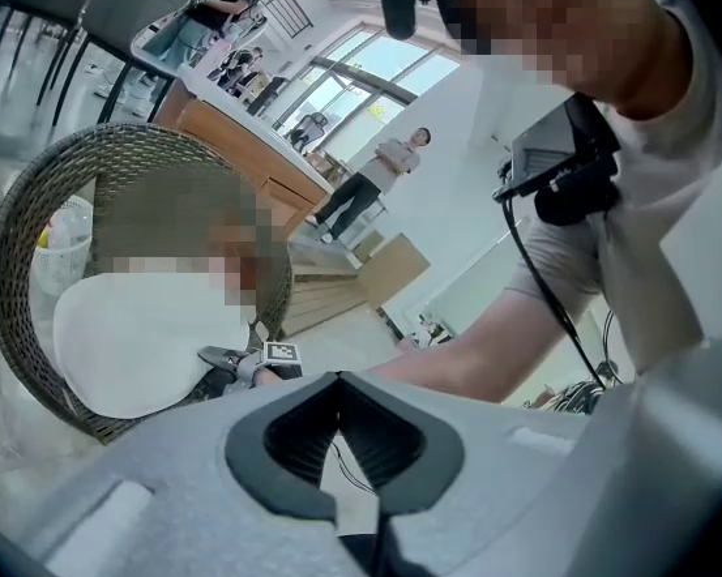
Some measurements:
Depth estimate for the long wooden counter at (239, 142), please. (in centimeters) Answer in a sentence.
The depth of the long wooden counter at (239, 142) is 34.9 centimeters.

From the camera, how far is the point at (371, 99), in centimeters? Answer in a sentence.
Seen from the camera, the point at (371, 99) lies at a depth of 315.9 centimeters.

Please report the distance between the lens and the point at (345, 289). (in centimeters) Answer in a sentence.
Relative to the camera, the point at (345, 289) sits at a depth of 220.2 centimeters.

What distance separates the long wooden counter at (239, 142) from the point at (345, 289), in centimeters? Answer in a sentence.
In the real scene, the long wooden counter at (239, 142) and the point at (345, 289) are separated by 189.0 centimeters, point to point.

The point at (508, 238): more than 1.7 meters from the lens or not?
Yes

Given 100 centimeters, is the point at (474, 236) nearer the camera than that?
No

